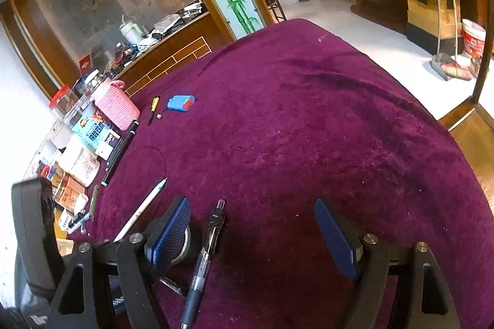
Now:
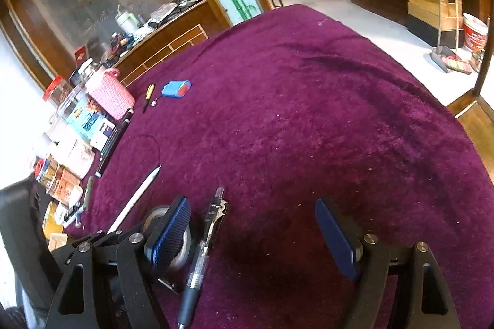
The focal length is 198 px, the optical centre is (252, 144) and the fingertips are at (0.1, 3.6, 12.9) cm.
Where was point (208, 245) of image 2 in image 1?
[210, 250]
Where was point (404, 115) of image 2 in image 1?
[397, 131]
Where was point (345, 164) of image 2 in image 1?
[341, 177]
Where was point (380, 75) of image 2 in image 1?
[376, 92]
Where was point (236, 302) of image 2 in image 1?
[239, 304]
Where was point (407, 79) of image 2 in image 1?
[401, 95]
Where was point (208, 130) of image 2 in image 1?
[213, 144]
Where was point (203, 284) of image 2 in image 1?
[206, 287]
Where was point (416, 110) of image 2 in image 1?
[408, 126]
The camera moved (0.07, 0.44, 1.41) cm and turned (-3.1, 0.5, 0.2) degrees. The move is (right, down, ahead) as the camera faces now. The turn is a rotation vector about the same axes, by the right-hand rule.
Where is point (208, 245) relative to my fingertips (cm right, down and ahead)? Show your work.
Same point in image 1: (210, 250)
Lens distortion: too large to triangulate
Estimated depth ≈ 14.5 cm
Right of the camera ≈ -3.6 cm
Down from the camera ≈ 8.3 cm
Offset = (right, down, depth) − fingertips = (-3.6, 8.3, 14.5) − (0.1, 3.6, 12.9) = (-3.7, 4.7, 1.6) cm
Would the fingertips close on that exact spot? no
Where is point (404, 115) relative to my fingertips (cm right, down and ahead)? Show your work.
Same point in image 1: (397, 131)
Lens distortion: too large to triangulate
Estimated depth ≈ 13.3 cm
Right of the camera ≈ 13.3 cm
Down from the camera ≈ -2.5 cm
Offset = (right, down, depth) − fingertips = (13.3, -2.5, 13.3) − (0.1, 3.6, 12.9) = (13.2, -6.1, 0.4) cm
Would the fingertips close on that exact spot? no
